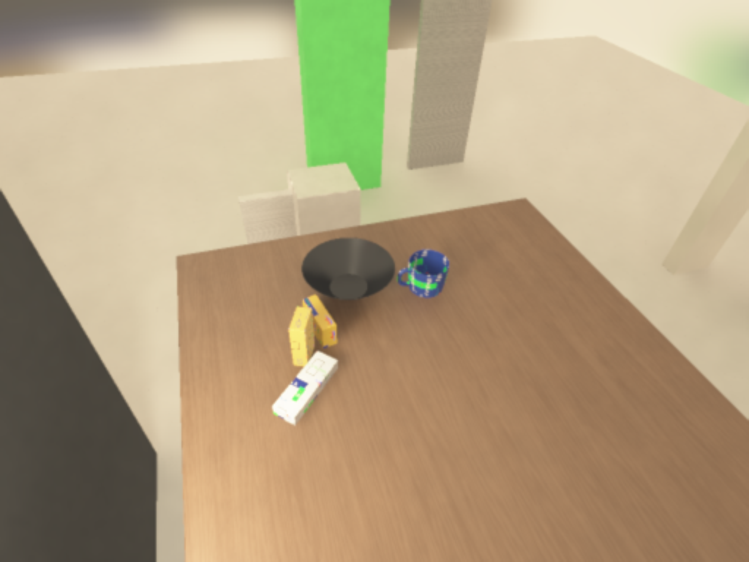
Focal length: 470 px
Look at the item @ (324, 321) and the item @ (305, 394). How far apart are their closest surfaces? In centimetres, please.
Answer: About 2.7 centimetres
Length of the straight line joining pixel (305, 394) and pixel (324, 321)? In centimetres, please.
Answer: About 15.3 centimetres
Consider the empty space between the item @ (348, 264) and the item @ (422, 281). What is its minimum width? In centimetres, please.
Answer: About 1.2 centimetres
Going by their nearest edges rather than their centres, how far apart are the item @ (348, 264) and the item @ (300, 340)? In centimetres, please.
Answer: About 7.7 centimetres
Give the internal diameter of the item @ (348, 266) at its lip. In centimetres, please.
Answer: About 20.5 centimetres
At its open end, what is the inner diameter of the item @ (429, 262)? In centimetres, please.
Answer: About 8.8 centimetres
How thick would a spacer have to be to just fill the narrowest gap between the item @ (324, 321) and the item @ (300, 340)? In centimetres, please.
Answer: About 1.0 centimetres
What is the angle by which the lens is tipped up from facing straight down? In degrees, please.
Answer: About 47 degrees
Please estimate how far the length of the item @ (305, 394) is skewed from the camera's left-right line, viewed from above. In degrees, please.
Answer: About 62 degrees
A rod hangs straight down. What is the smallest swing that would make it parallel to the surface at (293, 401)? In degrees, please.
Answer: About 89 degrees
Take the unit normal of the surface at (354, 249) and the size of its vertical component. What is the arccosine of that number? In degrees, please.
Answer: About 46 degrees
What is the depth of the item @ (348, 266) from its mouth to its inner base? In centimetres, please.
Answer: About 6.2 centimetres
